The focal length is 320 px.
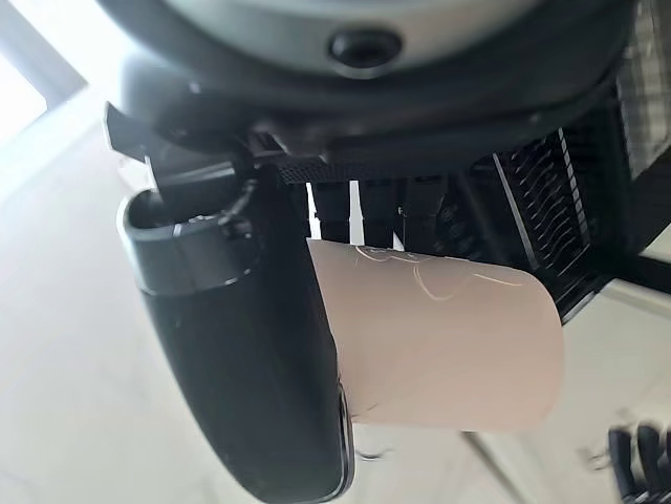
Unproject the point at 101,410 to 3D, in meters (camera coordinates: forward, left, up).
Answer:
(0.746, 0.554, -0.352)

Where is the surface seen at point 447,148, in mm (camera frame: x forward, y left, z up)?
(61, -22, 22)

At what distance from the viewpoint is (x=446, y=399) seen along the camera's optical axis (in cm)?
10.5

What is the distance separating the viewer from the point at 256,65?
0.049 metres

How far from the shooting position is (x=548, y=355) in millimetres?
119

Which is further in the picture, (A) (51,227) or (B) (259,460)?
(A) (51,227)

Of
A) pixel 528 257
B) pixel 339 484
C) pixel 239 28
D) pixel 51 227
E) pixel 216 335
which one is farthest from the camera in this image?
pixel 51 227

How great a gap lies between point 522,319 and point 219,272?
0.114 metres

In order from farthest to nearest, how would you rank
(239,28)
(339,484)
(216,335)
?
(339,484), (216,335), (239,28)

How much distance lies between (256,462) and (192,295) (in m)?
0.046

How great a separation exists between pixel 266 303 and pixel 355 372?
0.043 meters

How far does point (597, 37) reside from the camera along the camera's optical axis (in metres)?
0.046

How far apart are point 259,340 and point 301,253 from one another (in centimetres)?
2.2

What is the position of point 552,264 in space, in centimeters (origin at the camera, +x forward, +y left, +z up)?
(49.2, -34.0, -0.3)

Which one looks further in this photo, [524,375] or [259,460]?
[524,375]

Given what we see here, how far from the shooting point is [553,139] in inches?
16.47

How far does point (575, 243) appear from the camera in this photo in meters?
0.501

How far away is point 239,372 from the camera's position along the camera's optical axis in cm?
6.8

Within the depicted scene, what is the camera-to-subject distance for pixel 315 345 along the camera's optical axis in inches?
3.07

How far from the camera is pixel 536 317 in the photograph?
122mm

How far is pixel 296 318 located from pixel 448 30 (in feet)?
0.194

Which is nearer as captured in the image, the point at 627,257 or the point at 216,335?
the point at 216,335

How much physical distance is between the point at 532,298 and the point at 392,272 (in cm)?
5.8
